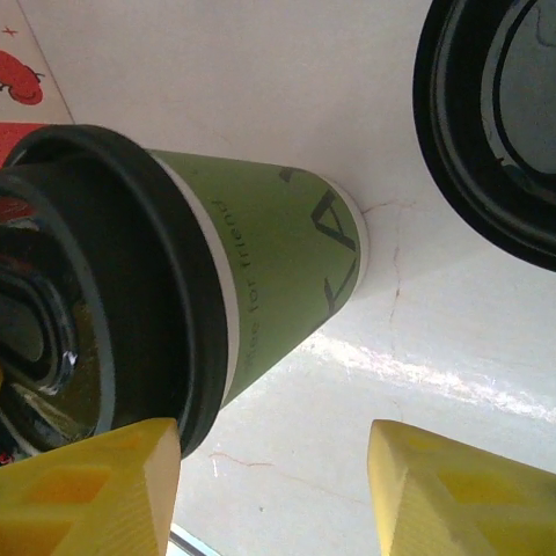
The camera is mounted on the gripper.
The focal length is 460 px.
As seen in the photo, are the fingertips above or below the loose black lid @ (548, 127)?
below
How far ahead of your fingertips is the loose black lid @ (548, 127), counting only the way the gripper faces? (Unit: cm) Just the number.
5.1
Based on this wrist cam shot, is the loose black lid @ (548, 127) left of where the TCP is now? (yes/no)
no
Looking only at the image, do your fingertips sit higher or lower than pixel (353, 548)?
higher
